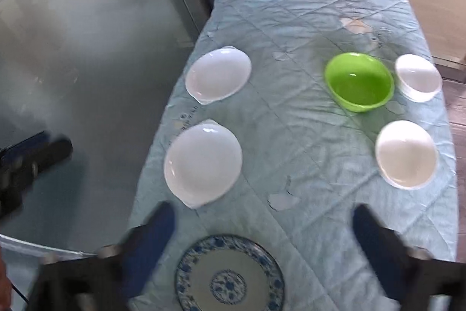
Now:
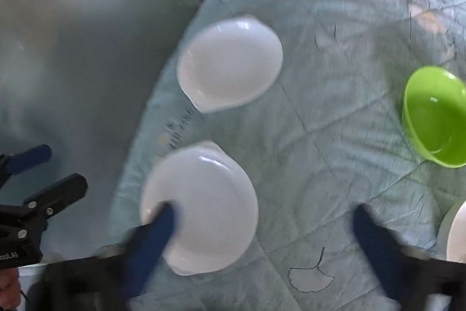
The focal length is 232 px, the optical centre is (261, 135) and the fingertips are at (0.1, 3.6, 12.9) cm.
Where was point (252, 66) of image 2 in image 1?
[231, 75]
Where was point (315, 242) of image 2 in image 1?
[283, 173]
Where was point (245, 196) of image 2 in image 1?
[233, 148]
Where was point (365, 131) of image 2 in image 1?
[308, 102]
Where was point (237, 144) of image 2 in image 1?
[226, 121]
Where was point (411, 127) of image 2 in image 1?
[332, 89]
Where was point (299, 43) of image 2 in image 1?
[262, 58]
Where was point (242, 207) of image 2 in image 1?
[231, 156]
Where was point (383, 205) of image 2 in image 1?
[328, 144]
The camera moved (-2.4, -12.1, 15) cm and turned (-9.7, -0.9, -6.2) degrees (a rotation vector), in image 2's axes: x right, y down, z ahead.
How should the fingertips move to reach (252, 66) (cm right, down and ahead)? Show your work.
Match in image 1: (231, 75)
Lens distortion: small
Without the rotation = (231, 75) rotated by (9.7, 0.9, 6.2) degrees = (242, 28)
Parallax in y = 28 - 66 = -38 px
Pixels from centre = 28 - 135 = -107 px
Depth = (focal length * move down - pixels from centre * move ahead) / parallax = (232 * (-12.1) - (-107) * 15) / (-38) = (-2807.2 - (-1605)) / (-38) = -1202.2 / (-38) = 31.6 cm
Right of the camera ~ -1.4 cm
Down from the camera ~ -9.7 cm
Offset = (right, down, depth) - fingertips = (-1.4, -9.7, 31.6) - (0.1, 3.6, 12.9) = (-1.5, -13.3, 18.7) cm
Would closing now pinch that exact spot? no
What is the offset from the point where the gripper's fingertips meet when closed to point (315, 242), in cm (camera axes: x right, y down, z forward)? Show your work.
Match in image 1: (283, 173)
Lens distortion: too large to triangulate
Depth ~ 24.1 cm
Right of the camera ~ 6.2 cm
Down from the camera ~ 12.2 cm
Offset = (right, down, depth) - fingertips = (6.2, 12.2, 24.1) - (0.1, 3.6, 12.9) = (6.1, 8.6, 11.2) cm
Would closing now pinch that exact spot? no
